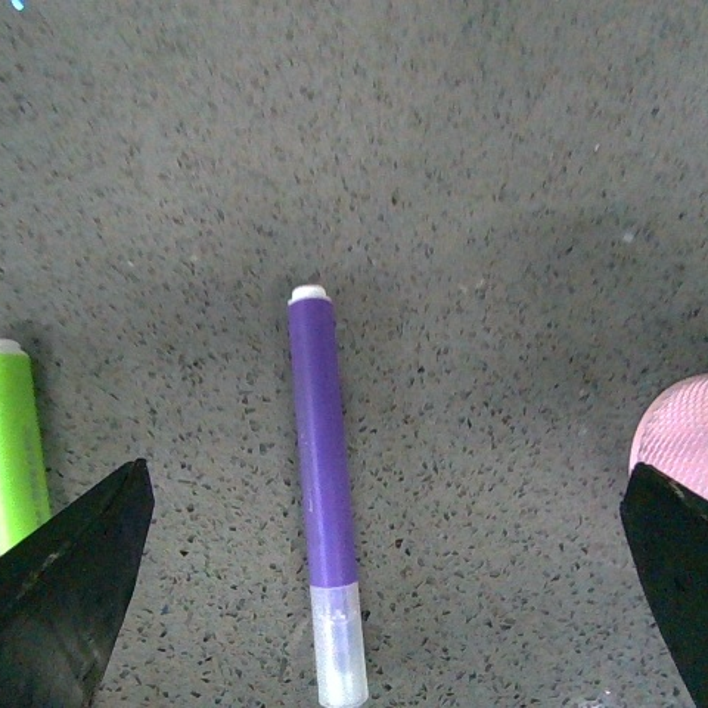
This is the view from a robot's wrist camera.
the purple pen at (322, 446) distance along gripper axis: 70 millimetres
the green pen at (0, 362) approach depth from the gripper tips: 75 millimetres
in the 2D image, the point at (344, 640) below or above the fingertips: below
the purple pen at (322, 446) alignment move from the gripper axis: left by 11 millimetres, then down by 46 millimetres
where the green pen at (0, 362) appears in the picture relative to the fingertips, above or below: above
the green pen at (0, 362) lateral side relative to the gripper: left
